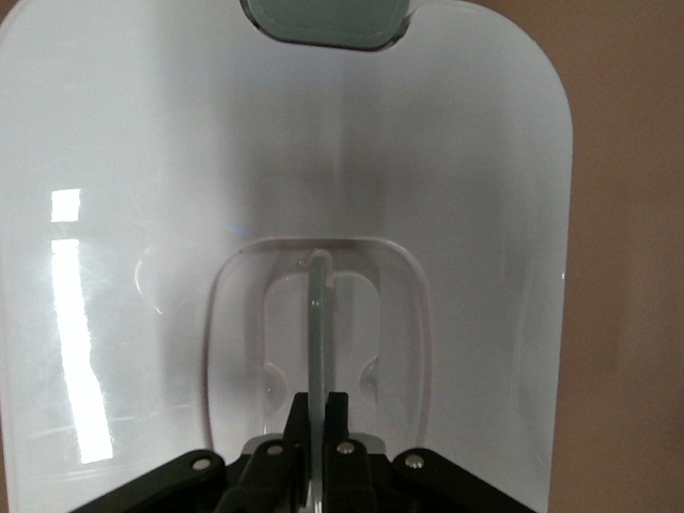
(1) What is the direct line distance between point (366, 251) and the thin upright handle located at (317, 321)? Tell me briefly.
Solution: Going straight from point (366, 251) to the thin upright handle located at (317, 321) covers 5.3 cm.
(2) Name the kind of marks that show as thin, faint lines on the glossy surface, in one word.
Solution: Scratches
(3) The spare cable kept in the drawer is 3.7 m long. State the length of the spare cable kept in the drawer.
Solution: 3.7 m
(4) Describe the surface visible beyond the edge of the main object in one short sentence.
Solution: It is a plain brown surface.
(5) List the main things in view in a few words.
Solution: White lid, thin greenish strip, grey-green tab, black gripper
